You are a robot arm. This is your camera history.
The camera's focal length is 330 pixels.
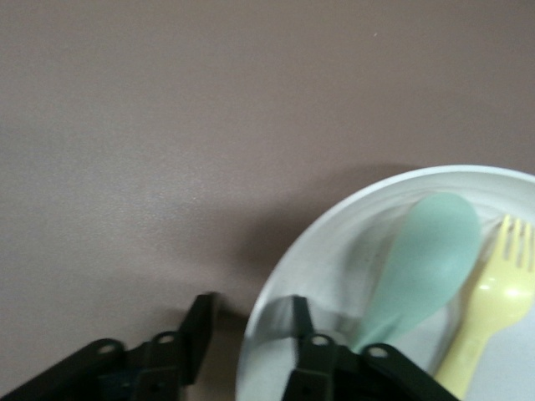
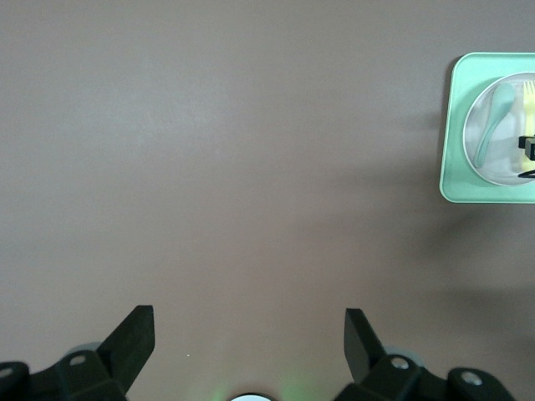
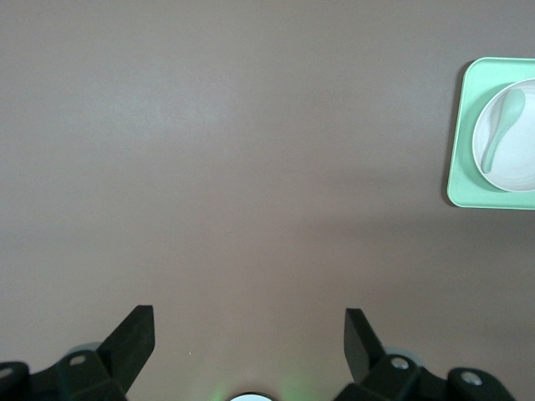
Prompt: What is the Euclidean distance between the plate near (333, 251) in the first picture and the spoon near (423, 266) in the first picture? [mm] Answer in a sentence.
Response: The Euclidean distance from the plate near (333, 251) in the first picture to the spoon near (423, 266) in the first picture measures 41 millimetres.

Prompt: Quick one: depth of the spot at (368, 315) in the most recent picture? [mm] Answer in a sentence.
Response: Relative to the camera, the spot at (368, 315) in the most recent picture sits at a depth of 660 millimetres.

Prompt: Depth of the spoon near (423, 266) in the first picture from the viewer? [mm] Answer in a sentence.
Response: The image puts the spoon near (423, 266) in the first picture at a depth of 141 millimetres.

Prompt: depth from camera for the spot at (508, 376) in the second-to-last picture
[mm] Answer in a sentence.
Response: The spot at (508, 376) in the second-to-last picture has a depth from the camera of 685 millimetres.

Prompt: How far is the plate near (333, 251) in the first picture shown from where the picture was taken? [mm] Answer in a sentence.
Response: The plate near (333, 251) in the first picture shown sits 160 millimetres from the camera.

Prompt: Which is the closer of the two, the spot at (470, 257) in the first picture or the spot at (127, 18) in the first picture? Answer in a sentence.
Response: Comparing the spot at (470, 257) in the first picture with the spot at (127, 18) in the first picture, the nearer to the camera is the spot at (470, 257) in the first picture.

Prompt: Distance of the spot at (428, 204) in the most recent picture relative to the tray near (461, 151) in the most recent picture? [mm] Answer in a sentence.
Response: The distance from the tray near (461, 151) in the most recent picture to the spot at (428, 204) in the most recent picture is 111 millimetres.

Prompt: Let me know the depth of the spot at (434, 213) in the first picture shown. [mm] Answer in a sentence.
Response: The spot at (434, 213) in the first picture shown appears at a camera distance of 149 millimetres.

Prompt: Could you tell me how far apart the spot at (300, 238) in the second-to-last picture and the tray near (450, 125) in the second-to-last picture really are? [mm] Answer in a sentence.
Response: The straight-line distance between the spot at (300, 238) in the second-to-last picture and the tray near (450, 125) in the second-to-last picture is 344 millimetres.

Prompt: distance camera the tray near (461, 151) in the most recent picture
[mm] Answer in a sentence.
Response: The tray near (461, 151) in the most recent picture lies at roughly 593 millimetres from the camera.

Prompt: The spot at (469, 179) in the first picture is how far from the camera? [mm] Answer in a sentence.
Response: The estimated depth of the spot at (469, 179) in the first picture from the camera is 151 millimetres.

